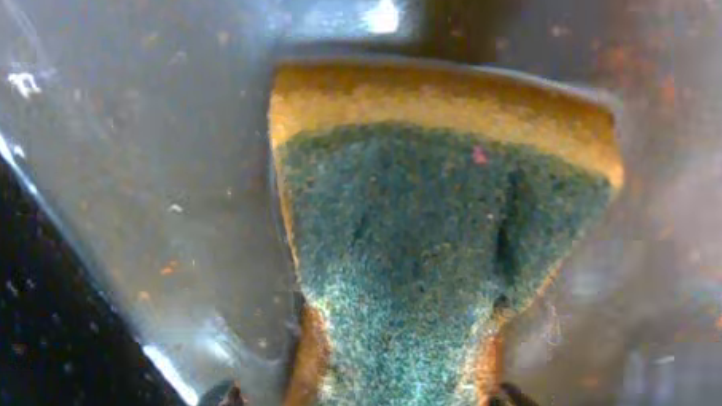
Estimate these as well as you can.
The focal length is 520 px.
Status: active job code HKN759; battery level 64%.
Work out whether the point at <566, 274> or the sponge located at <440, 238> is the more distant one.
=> the point at <566, 274>
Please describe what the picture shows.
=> The picture shows a sponge with a dark green face and a yellow-orange edge, pinched in at the bottom, above a shiny grey surface with a black area at the lower left.
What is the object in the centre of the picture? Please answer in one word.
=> Sponge
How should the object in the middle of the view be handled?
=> Grip it firmly; it is soft.
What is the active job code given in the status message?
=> The active job code is HKN759.
